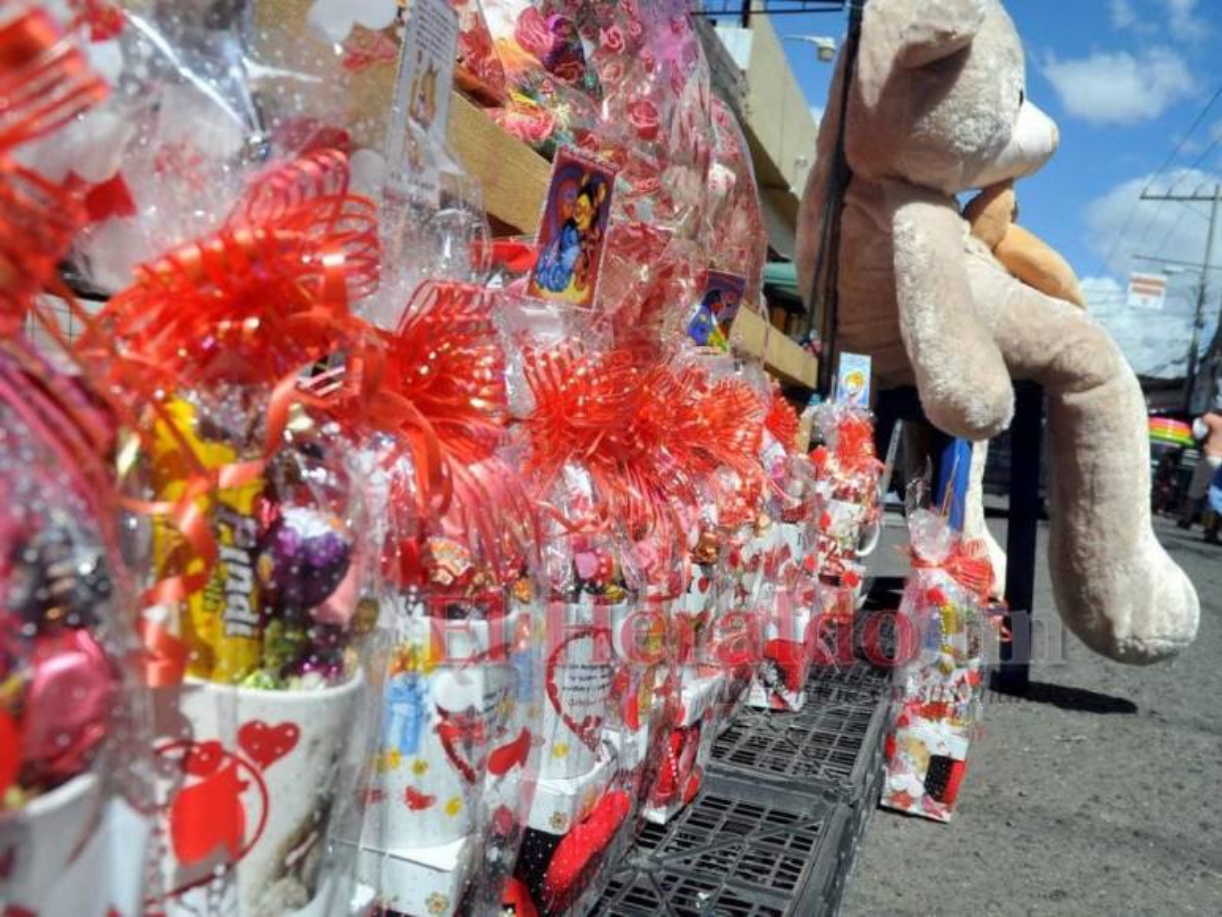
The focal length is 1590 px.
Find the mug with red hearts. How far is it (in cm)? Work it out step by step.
Position in the image: (255, 796)
Opposite edges: (223, 913), (286, 691)
Size in the image = sqrt((286 - 223)^2 + (913 - 691)^2) = 231 px
True size: about 8.0 cm
Distance from the camera = focal length * true size / size in the image = 1590 * 8.0 / 231 = 55.1 cm
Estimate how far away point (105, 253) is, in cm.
56.5
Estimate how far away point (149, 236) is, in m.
0.564
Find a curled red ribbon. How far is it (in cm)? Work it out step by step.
Position in the image: (241, 326)
Opposite edges: (150, 677), (331, 150)
Size in the image = sqrt((331 - 150)^2 + (677 - 150)^2) = 557 px
True size: about 19.4 cm
Distance from the camera = focal length * true size / size in the image = 1590 * 19.4 / 557 = 55.4 cm
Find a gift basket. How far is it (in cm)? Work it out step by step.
Position in the image: (253, 543)
Opposite edges: (253, 182), (253, 909)
Size in the image = 909 - 182 = 727 px
True size: about 25.2 cm
Distance from the camera = focal length * true size / size in the image = 1590 * 25.2 / 727 = 55.1 cm
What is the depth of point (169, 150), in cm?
57.0
